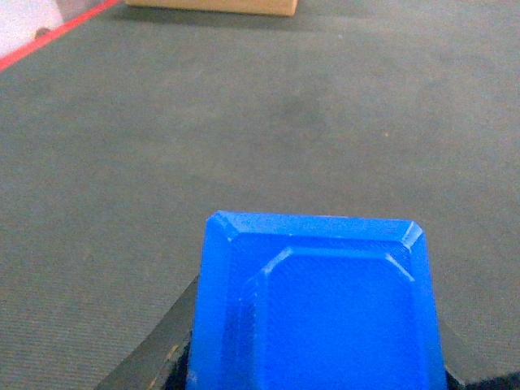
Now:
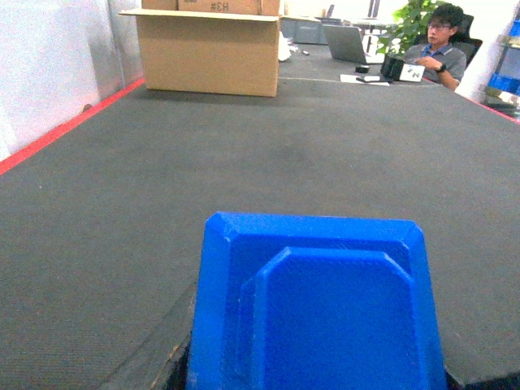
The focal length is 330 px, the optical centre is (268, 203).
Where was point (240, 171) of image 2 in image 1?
[215, 141]
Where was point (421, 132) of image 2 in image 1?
[497, 74]
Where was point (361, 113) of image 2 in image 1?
[410, 41]
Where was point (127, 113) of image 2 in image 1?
[90, 42]
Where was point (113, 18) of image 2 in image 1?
out of view
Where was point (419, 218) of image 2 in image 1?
[490, 248]
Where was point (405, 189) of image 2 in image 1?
[467, 183]
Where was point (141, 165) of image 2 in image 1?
[77, 129]
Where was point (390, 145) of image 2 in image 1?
[448, 97]
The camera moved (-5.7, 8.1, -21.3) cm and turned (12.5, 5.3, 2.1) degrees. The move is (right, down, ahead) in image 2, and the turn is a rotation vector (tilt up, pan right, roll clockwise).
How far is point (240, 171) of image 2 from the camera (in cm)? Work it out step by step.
In image 1: (215, 141)
Lens distortion: small
Without the rotation = (215, 141) rotated by (-12.5, -5.3, -2.1) degrees = (183, 216)
Parallax in x = 183 - 240 = -57 px
Pixels from centre = 183 - 268 = -85 px
Depth = (focal length * move right - pixels from centre * move ahead) / parallax = (330 * (-5.7) - (-85) * (-21.3)) / (-57) = (-1881 - 1810.5) / (-57) = -3691.5 / (-57) = 64.8 cm
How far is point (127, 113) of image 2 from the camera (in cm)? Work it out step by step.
In image 1: (90, 42)
Lens distortion: small
Without the rotation = (90, 42) rotated by (-12.5, -5.3, -2.1) degrees = (60, 124)
Parallax in x = 60 - 127 = -67 px
Pixels from centre = 60 - 268 = -208 px
Depth = (focal length * move right - pixels from centre * move ahead) / parallax = (330 * (-5.7) - (-208) * (-21.3)) / (-67) = (-1881 - 4430.4) / (-67) = -6311.4 / (-67) = 94.2 cm
